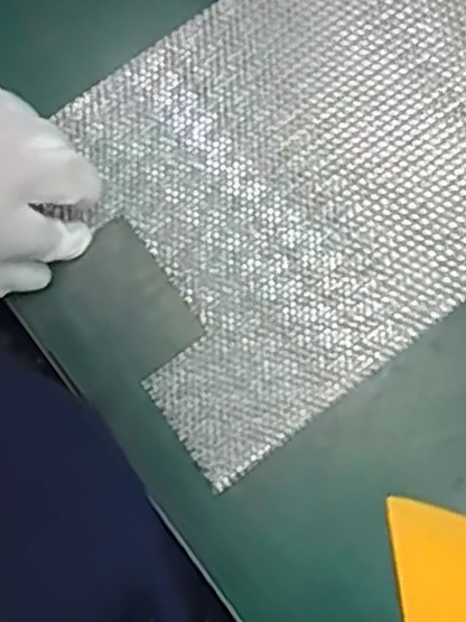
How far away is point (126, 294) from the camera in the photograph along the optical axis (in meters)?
0.408

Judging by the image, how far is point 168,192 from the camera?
411 millimetres

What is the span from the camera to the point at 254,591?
0.405 m

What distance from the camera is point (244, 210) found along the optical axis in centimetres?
41.2

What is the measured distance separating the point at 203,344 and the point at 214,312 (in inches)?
0.67

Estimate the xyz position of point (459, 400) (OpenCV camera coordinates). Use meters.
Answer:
(0.115, 0.043, 0.414)

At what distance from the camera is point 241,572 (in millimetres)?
404

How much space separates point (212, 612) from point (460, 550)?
0.150 meters

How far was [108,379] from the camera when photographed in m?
0.405

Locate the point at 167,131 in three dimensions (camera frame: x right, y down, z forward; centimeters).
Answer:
(-3.5, -9.5, 41.1)

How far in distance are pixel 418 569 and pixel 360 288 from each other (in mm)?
137

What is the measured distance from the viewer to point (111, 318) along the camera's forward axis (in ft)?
1.334

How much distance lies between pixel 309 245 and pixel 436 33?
135 mm

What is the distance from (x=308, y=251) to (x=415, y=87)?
0.105 m

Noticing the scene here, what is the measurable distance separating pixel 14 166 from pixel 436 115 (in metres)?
0.218

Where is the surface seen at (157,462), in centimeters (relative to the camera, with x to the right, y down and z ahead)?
(-3.6, 7.0, 40.1)

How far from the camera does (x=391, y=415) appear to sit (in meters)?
0.411

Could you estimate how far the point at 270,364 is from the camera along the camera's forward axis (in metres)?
0.411
